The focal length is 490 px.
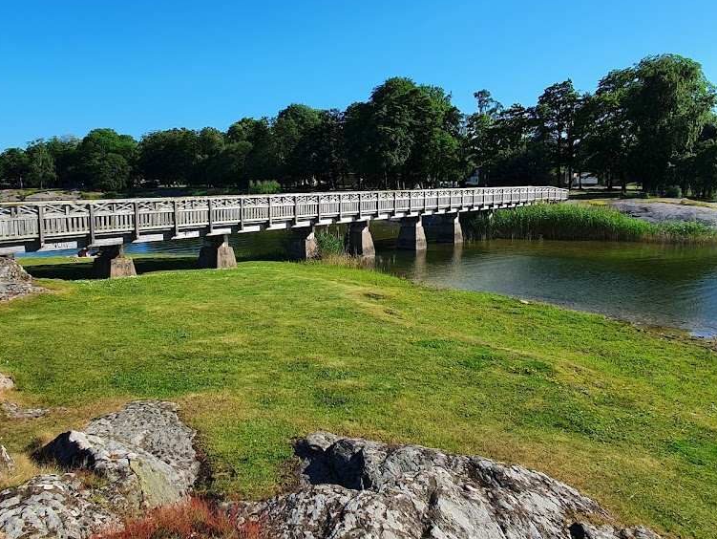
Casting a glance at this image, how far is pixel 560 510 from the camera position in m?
5.07

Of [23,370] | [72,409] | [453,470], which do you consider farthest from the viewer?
[23,370]

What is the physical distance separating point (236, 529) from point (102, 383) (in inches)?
212

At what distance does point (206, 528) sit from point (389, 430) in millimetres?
3514

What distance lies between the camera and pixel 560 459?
6637 millimetres

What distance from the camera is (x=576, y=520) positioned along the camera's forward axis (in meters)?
4.99

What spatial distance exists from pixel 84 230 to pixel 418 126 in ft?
166

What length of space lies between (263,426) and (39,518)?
332cm

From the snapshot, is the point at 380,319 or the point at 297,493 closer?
the point at 297,493

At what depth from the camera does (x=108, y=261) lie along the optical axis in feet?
63.3

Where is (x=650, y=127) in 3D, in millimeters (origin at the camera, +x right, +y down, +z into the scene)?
(33209, -16273, 56390)

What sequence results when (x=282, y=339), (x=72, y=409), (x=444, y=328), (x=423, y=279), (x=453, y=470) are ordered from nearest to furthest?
(x=453, y=470)
(x=72, y=409)
(x=282, y=339)
(x=444, y=328)
(x=423, y=279)

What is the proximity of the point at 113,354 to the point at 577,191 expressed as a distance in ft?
262

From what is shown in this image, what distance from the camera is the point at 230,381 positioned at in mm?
8618

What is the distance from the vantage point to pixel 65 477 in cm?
446

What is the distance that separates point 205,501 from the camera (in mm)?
4932

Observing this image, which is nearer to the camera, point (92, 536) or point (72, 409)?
point (92, 536)

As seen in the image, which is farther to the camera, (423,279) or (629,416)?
(423,279)

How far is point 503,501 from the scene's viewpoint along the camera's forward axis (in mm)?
4940

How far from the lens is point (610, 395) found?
917 centimetres

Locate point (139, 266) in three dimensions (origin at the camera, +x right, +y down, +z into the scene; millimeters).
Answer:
(-10692, -179, 23195)

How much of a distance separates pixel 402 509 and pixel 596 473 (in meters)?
3.20

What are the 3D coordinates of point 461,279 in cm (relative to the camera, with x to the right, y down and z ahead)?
(515, 46, 2490)
